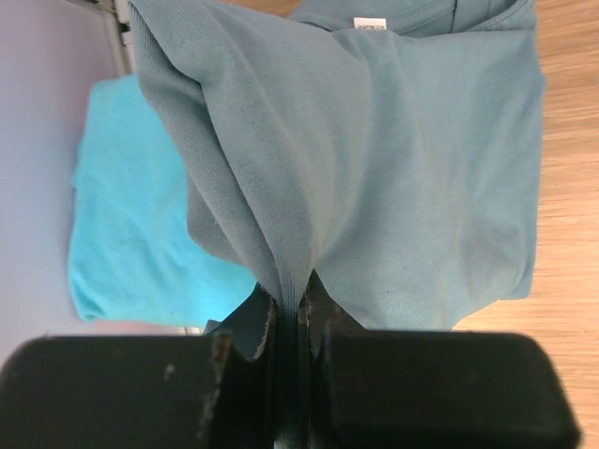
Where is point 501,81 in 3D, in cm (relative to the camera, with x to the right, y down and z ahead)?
(13.3, -9.6, 24.1)

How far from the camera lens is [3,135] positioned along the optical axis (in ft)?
0.847

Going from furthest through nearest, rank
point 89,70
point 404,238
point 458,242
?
point 89,70, point 458,242, point 404,238

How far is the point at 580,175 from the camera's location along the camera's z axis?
256mm

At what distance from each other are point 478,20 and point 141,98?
241mm

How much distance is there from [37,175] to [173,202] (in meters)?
0.115

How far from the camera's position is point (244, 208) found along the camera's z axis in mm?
113

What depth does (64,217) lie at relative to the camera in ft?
0.986

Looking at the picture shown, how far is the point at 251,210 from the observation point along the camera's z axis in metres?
0.113

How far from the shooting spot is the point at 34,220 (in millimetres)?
276

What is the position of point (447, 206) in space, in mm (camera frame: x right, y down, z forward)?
(96, -13, 239)

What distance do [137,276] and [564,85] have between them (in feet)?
1.111

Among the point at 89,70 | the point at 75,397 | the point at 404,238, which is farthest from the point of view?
the point at 89,70

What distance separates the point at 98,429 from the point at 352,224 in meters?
0.187

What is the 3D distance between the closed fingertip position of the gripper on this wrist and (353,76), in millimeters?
114

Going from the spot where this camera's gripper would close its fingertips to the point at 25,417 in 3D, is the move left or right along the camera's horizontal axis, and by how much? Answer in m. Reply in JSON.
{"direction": "left", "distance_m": 0.018}

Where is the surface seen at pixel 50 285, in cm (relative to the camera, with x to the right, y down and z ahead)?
(-19.7, 4.7, 28.6)

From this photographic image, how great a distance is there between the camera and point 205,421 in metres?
0.029

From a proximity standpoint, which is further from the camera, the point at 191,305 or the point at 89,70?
the point at 89,70

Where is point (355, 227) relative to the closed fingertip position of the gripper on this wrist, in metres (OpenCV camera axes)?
(0.035, -0.018, 0.060)

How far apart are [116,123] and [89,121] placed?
0.031 meters

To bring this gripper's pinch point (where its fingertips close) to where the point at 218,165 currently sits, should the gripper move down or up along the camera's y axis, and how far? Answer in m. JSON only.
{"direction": "up", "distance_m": 0.037}

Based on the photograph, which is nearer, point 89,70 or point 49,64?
point 49,64

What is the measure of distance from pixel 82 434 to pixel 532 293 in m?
0.327

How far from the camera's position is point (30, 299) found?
0.269 meters

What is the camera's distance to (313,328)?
82mm
